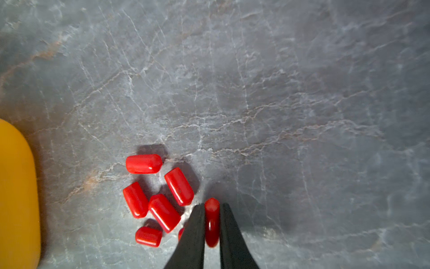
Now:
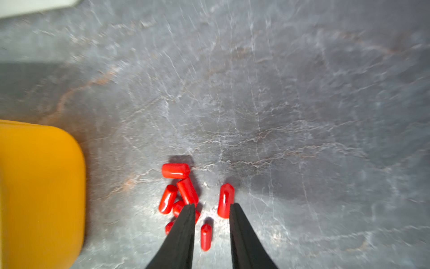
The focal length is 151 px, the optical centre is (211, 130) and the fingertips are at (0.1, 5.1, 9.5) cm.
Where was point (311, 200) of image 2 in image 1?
[313, 193]
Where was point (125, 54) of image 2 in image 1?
[73, 16]
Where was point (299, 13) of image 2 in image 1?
out of view
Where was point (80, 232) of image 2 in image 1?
[37, 243]
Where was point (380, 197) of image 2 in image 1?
[398, 186]
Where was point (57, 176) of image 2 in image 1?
out of view
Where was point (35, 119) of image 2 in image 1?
out of view
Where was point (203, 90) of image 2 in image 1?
[175, 59]
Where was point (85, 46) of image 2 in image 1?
[22, 8]
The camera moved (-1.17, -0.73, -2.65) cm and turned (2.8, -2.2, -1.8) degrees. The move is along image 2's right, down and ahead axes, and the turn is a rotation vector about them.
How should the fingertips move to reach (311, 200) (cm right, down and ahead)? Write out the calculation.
Match in image 1: (313, 193)
Lens distortion: small
Corrected for the turn = (313, 193) rotated by (-2.8, 2.2, 1.8) degrees = (322, 207)
Parallax in x = 322 - 311 = 11 px
Pixels from centre = 322 - 211 = 111 px
Depth = (focal length · move right - pixels from centre · move ahead) / parallax = (151 · (-1.17) - 111 · (-2.65)) / 11 = (-176.67 - (-294.15)) / 11 = 117.48 / 11 = 10.7 cm
Right of the camera ≈ 7.2 cm
Down from the camera ≈ 4.6 cm
Offset = (right, down, depth) - fingertips = (7.2, 4.6, 10.7) - (0.1, 5.1, 9.5) = (7.1, -0.5, 1.2) cm
If I closed now, would that point be between the fingertips? no
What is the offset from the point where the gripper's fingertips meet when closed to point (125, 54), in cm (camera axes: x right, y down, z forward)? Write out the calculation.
Match in image 1: (73, 16)
Lens distortion: small
Corrected for the turn = (73, 16) rotated by (-2.8, 2.2, 1.8) degrees = (91, 27)
Parallax in x = 91 - 125 = -34 px
Pixels from centre = 91 - 211 = -120 px
Depth = (focal length · move right - pixels from centre · move ahead) / parallax = (151 · (-1.17) - (-120) · (-2.65)) / (-34) = (-176.67 - 318) / (-34) = -494.67 / (-34) = 14.5 cm
Right of the camera ≈ -8.3 cm
Down from the camera ≈ -6.9 cm
Offset = (right, down, depth) - fingertips = (-8.3, -6.9, 14.5) - (0.1, 5.1, 9.5) = (-8.4, -12.0, 5.0) cm
If I closed now, would that point be between the fingertips? no
